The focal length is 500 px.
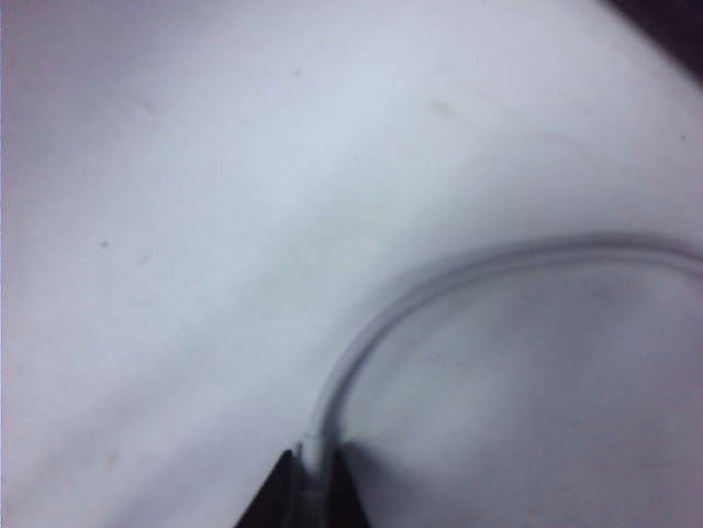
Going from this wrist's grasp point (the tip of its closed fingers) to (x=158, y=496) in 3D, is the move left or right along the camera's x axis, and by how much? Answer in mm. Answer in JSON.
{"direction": "left", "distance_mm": 31}

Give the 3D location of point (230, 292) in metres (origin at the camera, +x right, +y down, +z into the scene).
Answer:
(-0.026, 0.006, 0.101)

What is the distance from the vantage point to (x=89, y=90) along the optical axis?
10.3 cm

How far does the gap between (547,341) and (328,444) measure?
5.0 centimetres

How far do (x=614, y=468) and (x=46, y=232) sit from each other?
0.13m

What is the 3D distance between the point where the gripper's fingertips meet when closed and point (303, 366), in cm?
1.7

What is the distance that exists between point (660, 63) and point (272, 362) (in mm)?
101

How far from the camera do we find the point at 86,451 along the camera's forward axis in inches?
3.96

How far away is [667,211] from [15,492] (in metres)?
0.14

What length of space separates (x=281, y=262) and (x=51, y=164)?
0.167ft

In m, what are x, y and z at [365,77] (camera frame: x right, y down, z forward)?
(0.002, -0.038, 0.104)

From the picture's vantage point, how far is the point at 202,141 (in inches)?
4.05

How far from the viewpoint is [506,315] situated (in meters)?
0.10

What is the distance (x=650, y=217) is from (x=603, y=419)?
0.141 ft

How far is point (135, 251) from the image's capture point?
10.2cm

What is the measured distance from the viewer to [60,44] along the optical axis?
0.10 meters

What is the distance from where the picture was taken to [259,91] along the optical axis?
0.339 feet

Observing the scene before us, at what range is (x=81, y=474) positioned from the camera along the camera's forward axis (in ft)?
0.33

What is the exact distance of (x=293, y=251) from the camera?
10.2 cm

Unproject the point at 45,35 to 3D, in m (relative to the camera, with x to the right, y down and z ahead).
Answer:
(-0.064, -0.047, 0.103)

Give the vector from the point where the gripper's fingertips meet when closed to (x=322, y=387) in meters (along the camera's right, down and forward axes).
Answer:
(0.002, -0.011, 0.007)
